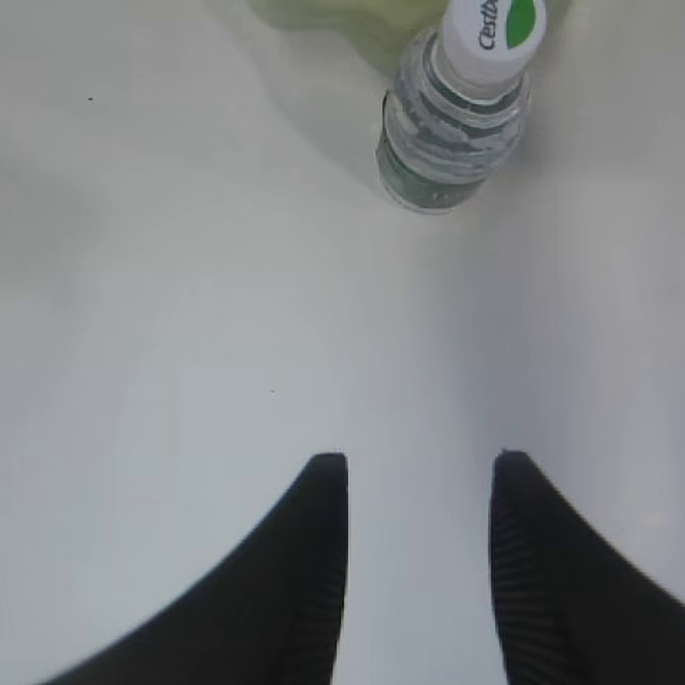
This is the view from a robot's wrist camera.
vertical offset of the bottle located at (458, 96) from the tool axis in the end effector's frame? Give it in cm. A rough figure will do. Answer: Up 6 cm
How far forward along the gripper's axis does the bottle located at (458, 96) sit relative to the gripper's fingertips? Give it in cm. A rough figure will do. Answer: About 17 cm
